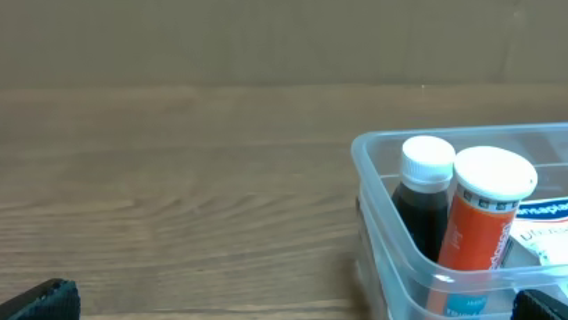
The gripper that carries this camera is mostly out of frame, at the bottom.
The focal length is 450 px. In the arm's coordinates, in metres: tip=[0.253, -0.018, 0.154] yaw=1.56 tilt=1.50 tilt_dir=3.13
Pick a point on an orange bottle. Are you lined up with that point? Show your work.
Orange bottle: pixel (481, 241)
Where the gripper would land if it went straight down: below the picture
Gap right in the picture ≈ 0.086 m
Gap up in the picture ≈ 0.085 m
Picture right, in the arm's axes = (cos(yaw), sin(yaw)) = (cos(1.56), sin(1.56)) = (0.011, 1.000)
Picture up, in the arm's axes = (-sin(yaw), cos(yaw)) = (-1.000, 0.011)
Move = gap right * picture right + gap up * picture up = 0.086 * (0.011, 1.000) + 0.085 * (-1.000, 0.011) = (-0.084, 0.087) m
Goal = tip + move = (0.253, -0.018) + (-0.084, 0.087) = (0.169, 0.069) m
Distance to move = sqrt((-0.084)^2 + 0.087^2) = 0.121 m
Lined up (within 0.02 m)? 0.121 >= 0.02, so no
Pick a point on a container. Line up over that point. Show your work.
Container: pixel (374, 178)
Where the gripper would land if it went straight down: below the picture
Gap right in the picture ≈ 0.049 m
Gap up in the picture ≈ 0.147 m
Picture right, in the arm's axes = (cos(yaw), sin(yaw)) = (cos(1.56), sin(1.56)) = (0.011, 1.000)
Picture up, in the arm's axes = (-sin(yaw), cos(yaw)) = (-1.000, 0.011)
Move = gap right * picture right + gap up * picture up = 0.049 * (0.011, 1.000) + 0.147 * (-1.000, 0.011) = (-0.146, 0.051) m
Goal = tip + move = (0.253, -0.018) + (-0.146, 0.051) = (0.107, 0.033) m
Distance to move = sqrt((-0.146)^2 + 0.051^2) = 0.155 m
Lined up before the move (within 0.02 m)? 0.155 >= 0.02, so no
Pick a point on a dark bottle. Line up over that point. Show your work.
Dark bottle: pixel (420, 203)
Where the gripper would land if it went straight down: below the picture
Gap right in the picture ≈ 0.076 m
Gap up in the picture ≈ 0.138 m
Picture right, in the arm's axes = (cos(yaw), sin(yaw)) = (cos(1.56), sin(1.56)) = (0.011, 1.000)
Picture up, in the arm's axes = (-sin(yaw), cos(yaw)) = (-1.000, 0.011)
Move = gap right * picture right + gap up * picture up = 0.076 * (0.011, 1.000) + 0.138 * (-1.000, 0.011) = (-0.137, 0.078) m
Goal = tip + move = (0.253, -0.018) + (-0.137, 0.078) = (0.116, 0.060) m
Distance to move = sqrt((-0.137)^2 + 0.078^2) = 0.158 m
Lined up before the move (within 0.02 m)? 0.158 >= 0.02, so no
